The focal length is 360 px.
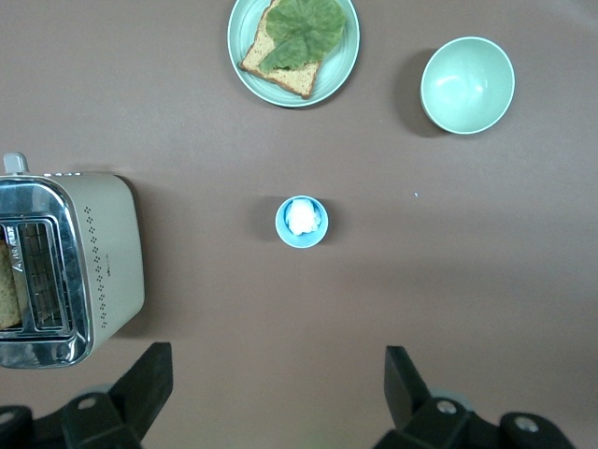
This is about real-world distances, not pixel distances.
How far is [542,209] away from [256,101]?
0.504m

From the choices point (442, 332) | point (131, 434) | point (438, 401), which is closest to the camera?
point (131, 434)

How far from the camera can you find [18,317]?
0.461 metres

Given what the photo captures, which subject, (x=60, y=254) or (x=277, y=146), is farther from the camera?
(x=277, y=146)

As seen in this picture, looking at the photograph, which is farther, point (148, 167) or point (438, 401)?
point (148, 167)

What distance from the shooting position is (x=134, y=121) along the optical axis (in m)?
0.587

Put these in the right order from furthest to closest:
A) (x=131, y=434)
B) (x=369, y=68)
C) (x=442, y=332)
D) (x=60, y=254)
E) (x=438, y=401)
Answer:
1. (x=442, y=332)
2. (x=369, y=68)
3. (x=60, y=254)
4. (x=438, y=401)
5. (x=131, y=434)

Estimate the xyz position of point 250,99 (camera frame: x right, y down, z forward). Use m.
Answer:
(-0.082, -0.206, 0.579)

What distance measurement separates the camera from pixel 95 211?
483 millimetres

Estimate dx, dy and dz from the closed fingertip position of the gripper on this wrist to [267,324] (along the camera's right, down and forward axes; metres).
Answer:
(-0.050, 0.107, 0.478)

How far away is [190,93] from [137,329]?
1.383 ft

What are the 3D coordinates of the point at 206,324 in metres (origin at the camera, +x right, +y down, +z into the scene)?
(-0.169, 0.170, 0.644)

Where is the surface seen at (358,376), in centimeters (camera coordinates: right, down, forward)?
(10.2, 26.9, 65.5)

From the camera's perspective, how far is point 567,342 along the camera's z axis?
0.638 metres

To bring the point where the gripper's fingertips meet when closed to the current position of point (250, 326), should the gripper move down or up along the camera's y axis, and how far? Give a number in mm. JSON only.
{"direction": "down", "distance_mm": 113}

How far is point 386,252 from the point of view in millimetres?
617

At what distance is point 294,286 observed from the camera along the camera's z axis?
0.630 meters

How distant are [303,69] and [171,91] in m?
0.215

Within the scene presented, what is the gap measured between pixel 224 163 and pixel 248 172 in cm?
4.1

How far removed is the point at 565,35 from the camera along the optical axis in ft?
1.822

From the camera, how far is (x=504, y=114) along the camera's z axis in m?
0.576

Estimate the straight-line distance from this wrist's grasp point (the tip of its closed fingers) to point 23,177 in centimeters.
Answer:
44.5

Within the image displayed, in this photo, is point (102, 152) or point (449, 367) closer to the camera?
point (102, 152)

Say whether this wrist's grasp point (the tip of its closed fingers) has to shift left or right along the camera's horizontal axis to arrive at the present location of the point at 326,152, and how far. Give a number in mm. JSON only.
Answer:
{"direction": "right", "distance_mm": 51}

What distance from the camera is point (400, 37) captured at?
22.05 inches

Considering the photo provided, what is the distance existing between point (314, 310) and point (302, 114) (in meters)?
0.331

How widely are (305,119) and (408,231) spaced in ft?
0.831
